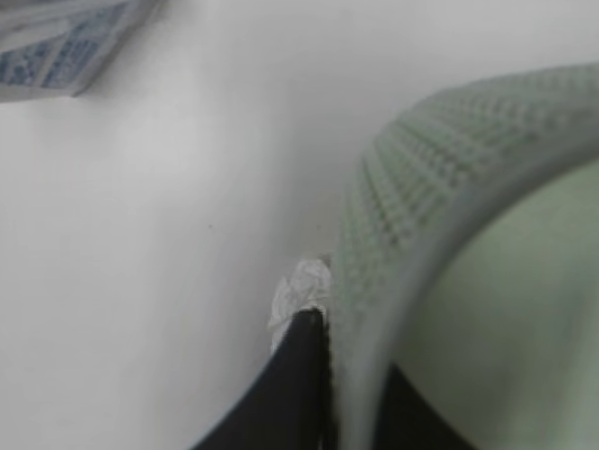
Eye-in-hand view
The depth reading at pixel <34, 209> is 22.7 cm.
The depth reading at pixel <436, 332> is 15.9 cm.
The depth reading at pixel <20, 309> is 23.6 cm.
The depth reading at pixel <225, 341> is 24.7 cm.
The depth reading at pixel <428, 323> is 15.7 cm.
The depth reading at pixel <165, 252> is 23.6 cm.
